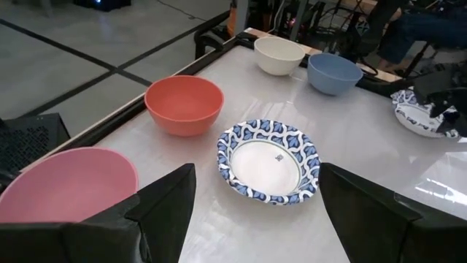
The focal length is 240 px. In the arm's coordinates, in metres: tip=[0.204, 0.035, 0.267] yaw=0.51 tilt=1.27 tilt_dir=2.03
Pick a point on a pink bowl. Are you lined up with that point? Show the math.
Pink bowl: at (85, 178)
Spot straight below the gripper: below the picture
Gap right in the picture ≈ -0.198 m
Gap up in the picture ≈ 0.158 m
Picture right, in the arm's axes = (cos(yaw), sin(yaw)) = (cos(0.51), sin(0.51)) = (0.873, 0.488)
Picture up, in the arm's axes = (-sin(yaw), cos(yaw)) = (-0.488, 0.873)
Move = gap right · picture right + gap up · picture up = -0.198 · (0.873, 0.488) + 0.158 · (-0.488, 0.873) = (-0.250, 0.041) m
Target = tip + move = (0.204, 0.035) + (-0.250, 0.041) = (-0.046, 0.076) m
Length of the move = √((-0.250)² + 0.041²) = 0.253 m
Lined up (within 0.02 m)? 0.253 ≥ 0.02, so no
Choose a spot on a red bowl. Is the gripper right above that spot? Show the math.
Red bowl: at (184, 98)
Spot straight below the gripper: below the picture
Gap right in the picture ≈ -0.093 m
Gap up in the picture ≈ 0.388 m
Picture right, in the arm's axes = (cos(yaw), sin(yaw)) = (cos(0.51), sin(0.51)) = (0.873, 0.488)
Picture up, in the arm's axes = (-sin(yaw), cos(yaw)) = (-0.488, 0.873)
Move = gap right · picture right + gap up · picture up = -0.093 · (0.873, 0.488) + 0.388 · (-0.488, 0.873) = (-0.271, 0.293) m
Target = tip + move = (0.204, 0.035) + (-0.271, 0.293) = (-0.067, 0.328) m
Length of the move = √((-0.271)² + 0.293²) = 0.399 m
Lined up (within 0.02 m)? 0.399 ≥ 0.02, so no
